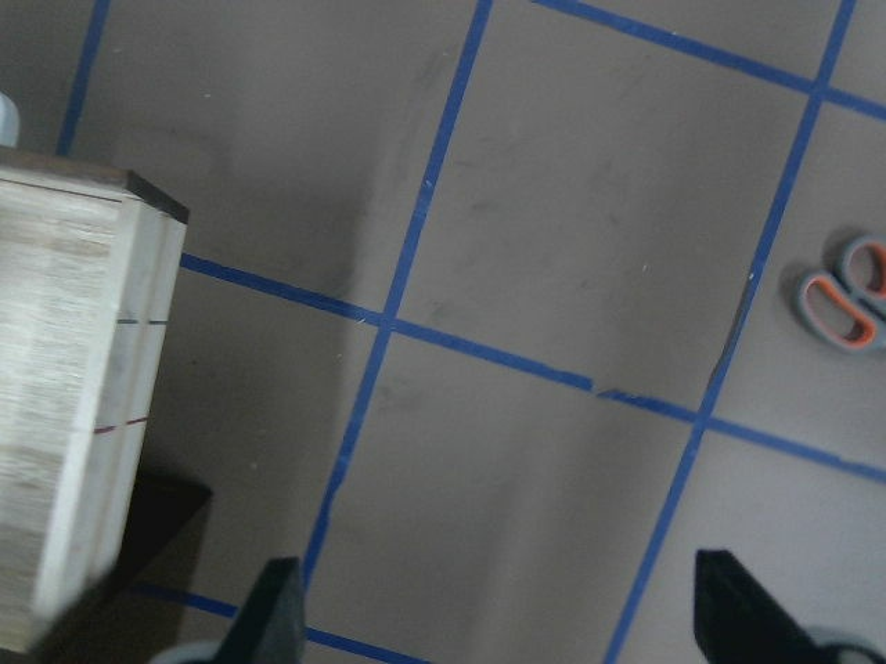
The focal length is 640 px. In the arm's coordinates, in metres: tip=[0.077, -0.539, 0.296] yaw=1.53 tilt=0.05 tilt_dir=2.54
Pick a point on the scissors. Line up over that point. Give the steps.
Scissors: at (856, 296)
Going straight down, the gripper lands at: (455, 390)
Offset right in the picture ≈ 0.283 m
Offset up in the picture ≈ 0.062 m
Picture right, in the arm's axes = (cos(yaw), sin(yaw)) = (cos(1.53), sin(1.53)) = (0.041, 0.999)
Picture up, in the arm's axes = (-sin(yaw), cos(yaw)) = (-0.999, 0.041)
Move = offset right · picture right + offset up · picture up = 0.283 · (0.041, 0.999) + 0.062 · (-0.999, 0.041) = (-0.050, 0.285) m
New position = tip + move = (0.077, -0.539) + (-0.050, 0.285) = (0.027, -0.254) m
Length of the move = √((-0.050)² + 0.285²) = 0.289 m
Lined up to begin with (within 0.02 m)? 0.289 ≥ 0.02, so no
